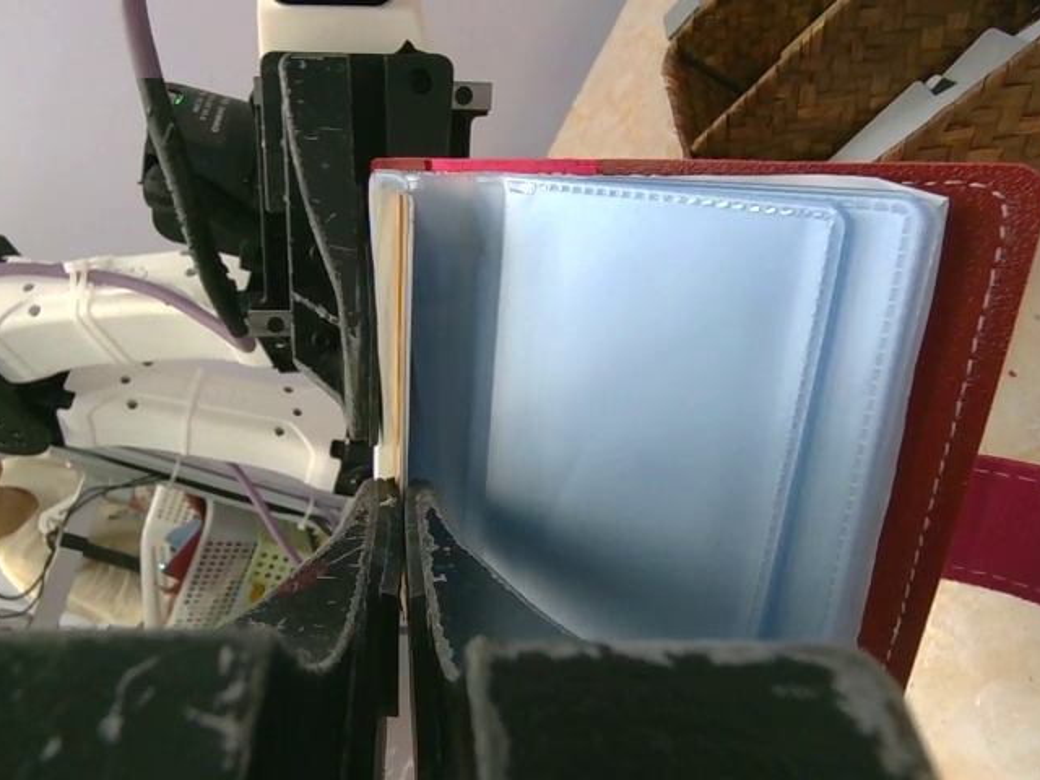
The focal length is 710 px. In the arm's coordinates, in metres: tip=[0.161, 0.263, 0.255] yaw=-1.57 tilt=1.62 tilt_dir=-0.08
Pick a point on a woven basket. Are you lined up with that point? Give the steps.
Woven basket: at (787, 72)
Spot straight below the gripper: (1035, 712)
Gap right in the picture ~ 0.087 m, after correcting for the viewing angle (in raw pixels, the point is left of the landing spot)
Gap up in the picture ~ 0.256 m
Picture right, in the arm's axes = (cos(yaw), sin(yaw)) = (cos(-1.57), sin(-1.57)) = (0.001, -1.000)
Picture up, in the arm's axes = (-sin(yaw), cos(yaw)) = (1.000, 0.001)
Move = gap right * picture right + gap up * picture up = 0.087 * (0.001, -1.000) + 0.256 * (1.000, 0.001) = (0.256, -0.087) m
Goal = tip + move = (0.161, 0.263) + (0.256, -0.087) = (0.417, 0.176) m
Distance to move = sqrt(0.256**2 + (-0.087)**2) = 0.270 m
Lined up (within 0.02 m)? 0.270 >= 0.02, so no
